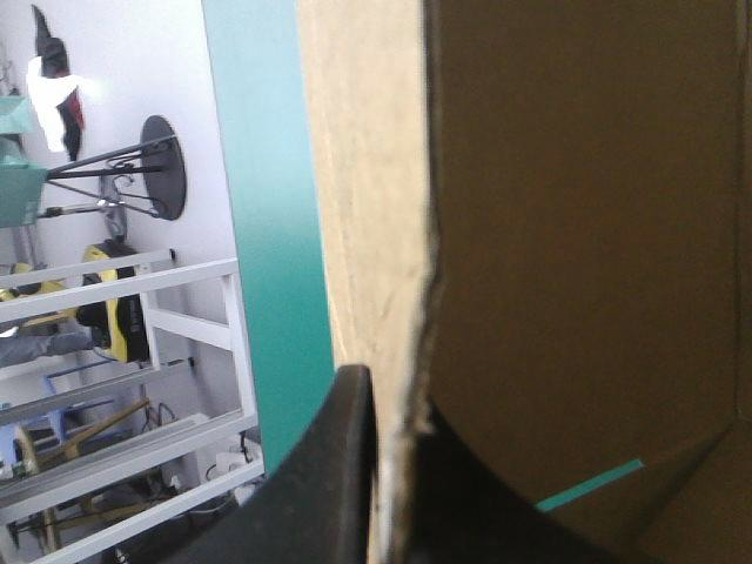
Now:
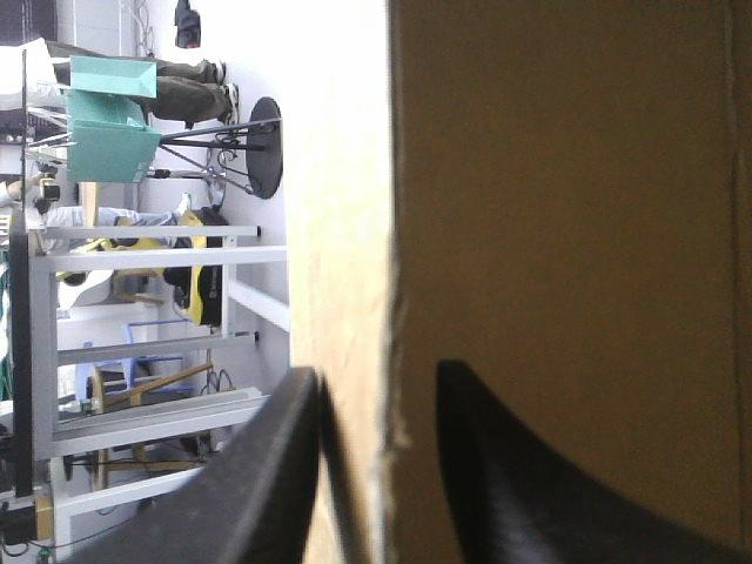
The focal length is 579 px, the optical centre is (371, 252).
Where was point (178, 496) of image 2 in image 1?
on the gripper
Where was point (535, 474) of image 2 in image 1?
on the gripper
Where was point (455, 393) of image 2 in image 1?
on the gripper
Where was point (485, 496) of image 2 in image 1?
on the gripper
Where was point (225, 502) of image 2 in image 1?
on the gripper
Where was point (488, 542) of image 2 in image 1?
on the gripper
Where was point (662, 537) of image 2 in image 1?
on the gripper
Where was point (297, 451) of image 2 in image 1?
on the gripper
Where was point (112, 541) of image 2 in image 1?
on the gripper
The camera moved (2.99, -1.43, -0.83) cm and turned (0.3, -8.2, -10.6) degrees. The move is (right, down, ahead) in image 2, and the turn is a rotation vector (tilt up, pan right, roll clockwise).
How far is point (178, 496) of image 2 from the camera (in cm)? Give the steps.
Same point in image 1: it moves with the camera, so can't triangulate
Depth ≈ 7.3 cm
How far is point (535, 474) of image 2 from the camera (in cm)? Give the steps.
Same point in image 1: it moves with the camera, so can't triangulate
Depth ≈ 7.6 cm
